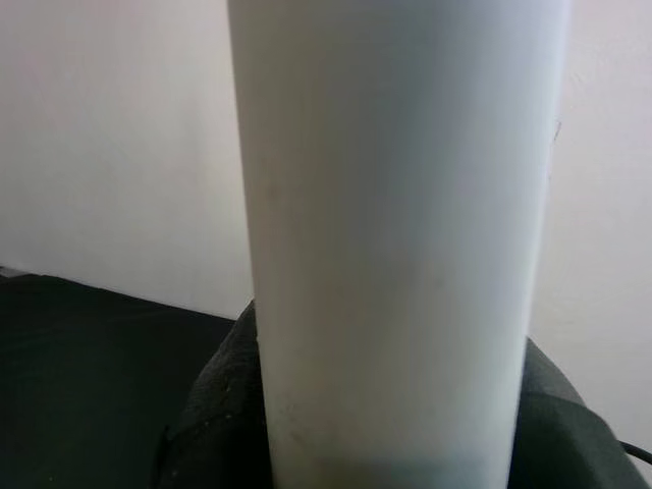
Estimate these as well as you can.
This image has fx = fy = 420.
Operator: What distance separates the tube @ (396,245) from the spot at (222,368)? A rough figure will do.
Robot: 38 mm
